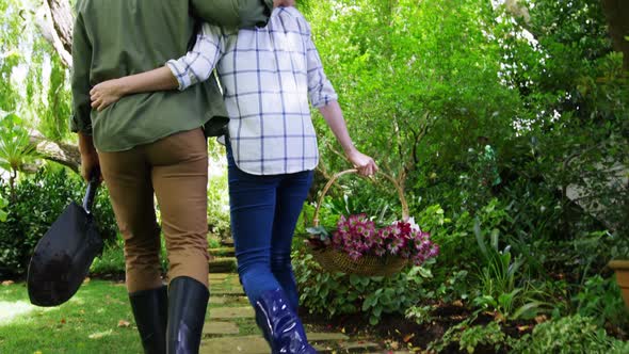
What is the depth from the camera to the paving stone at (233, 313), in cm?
435.5
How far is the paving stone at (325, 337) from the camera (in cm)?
371.1
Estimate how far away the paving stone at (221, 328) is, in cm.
378.7
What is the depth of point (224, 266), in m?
7.973
